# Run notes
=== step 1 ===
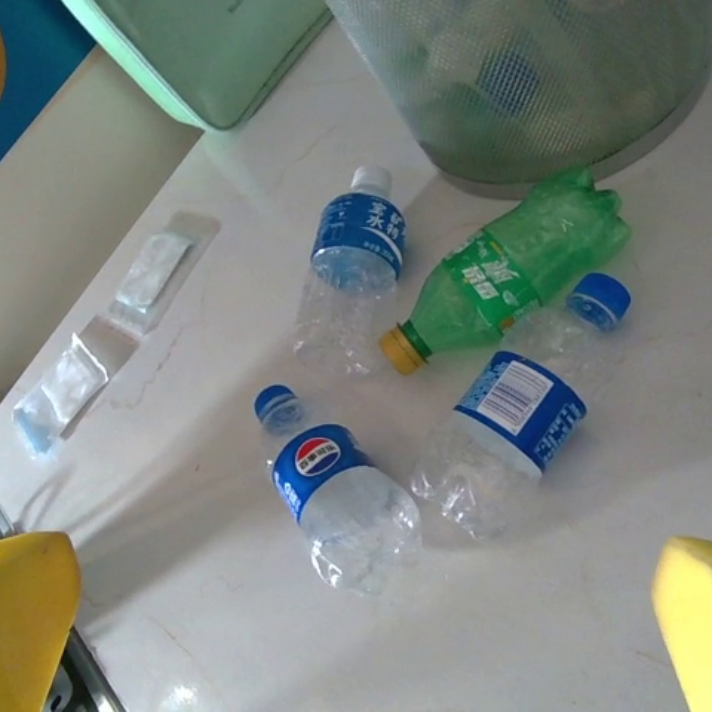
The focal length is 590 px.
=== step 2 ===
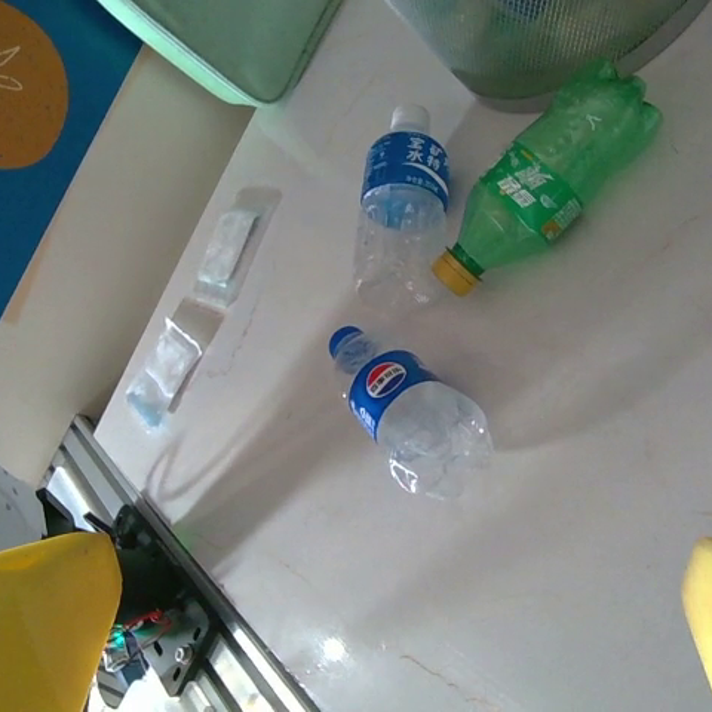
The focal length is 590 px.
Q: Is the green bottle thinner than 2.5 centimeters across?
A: Nope.
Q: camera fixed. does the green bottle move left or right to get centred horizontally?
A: Left.
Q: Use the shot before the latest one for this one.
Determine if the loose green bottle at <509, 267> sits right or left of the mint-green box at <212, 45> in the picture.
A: Right.
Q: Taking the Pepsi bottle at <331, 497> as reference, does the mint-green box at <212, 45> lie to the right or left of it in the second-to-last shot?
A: Left.
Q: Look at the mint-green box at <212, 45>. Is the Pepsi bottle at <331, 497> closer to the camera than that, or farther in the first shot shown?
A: Closer.
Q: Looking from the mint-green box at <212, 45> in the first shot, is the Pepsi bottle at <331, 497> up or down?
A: Down.
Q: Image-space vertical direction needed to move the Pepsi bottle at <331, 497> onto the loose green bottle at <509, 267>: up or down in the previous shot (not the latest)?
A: Up.
